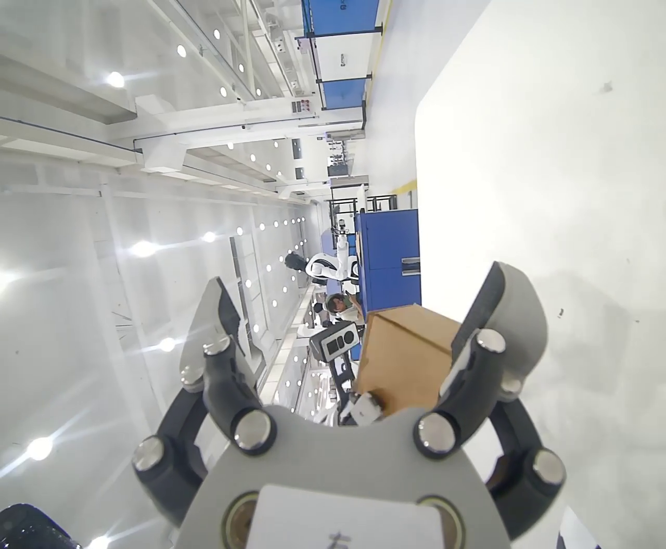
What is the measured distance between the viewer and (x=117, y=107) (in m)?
2.933

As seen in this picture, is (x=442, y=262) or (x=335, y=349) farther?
(x=442, y=262)

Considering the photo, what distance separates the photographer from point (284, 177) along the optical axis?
20.581ft

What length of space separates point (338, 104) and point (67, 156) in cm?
414.7

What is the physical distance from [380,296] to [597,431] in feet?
3.709

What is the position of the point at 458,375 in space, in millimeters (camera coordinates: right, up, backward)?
(38, -34, -75)

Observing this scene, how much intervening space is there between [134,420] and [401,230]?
4.239 meters

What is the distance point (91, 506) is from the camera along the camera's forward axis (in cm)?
241.4

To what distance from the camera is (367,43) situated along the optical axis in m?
3.527

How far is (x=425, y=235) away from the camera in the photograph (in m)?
0.659

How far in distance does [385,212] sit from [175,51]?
184.18 inches

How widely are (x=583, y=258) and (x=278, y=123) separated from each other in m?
4.471

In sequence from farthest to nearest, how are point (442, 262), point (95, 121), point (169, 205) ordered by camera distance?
1. point (169, 205)
2. point (95, 121)
3. point (442, 262)

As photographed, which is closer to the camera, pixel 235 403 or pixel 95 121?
pixel 235 403

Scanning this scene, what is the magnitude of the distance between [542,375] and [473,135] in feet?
1.159

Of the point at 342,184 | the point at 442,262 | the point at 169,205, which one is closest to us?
the point at 442,262

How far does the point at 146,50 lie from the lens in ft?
10.272

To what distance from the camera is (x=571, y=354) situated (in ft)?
0.800

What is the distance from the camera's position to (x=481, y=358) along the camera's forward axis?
0.075m

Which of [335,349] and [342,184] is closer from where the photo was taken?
[335,349]

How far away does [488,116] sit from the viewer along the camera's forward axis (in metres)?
0.347

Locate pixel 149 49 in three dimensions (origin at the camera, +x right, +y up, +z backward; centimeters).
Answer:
(-258.0, 295.7, -316.7)

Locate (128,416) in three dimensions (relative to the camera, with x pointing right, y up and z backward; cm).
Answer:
(-274.0, -203.0, -306.7)
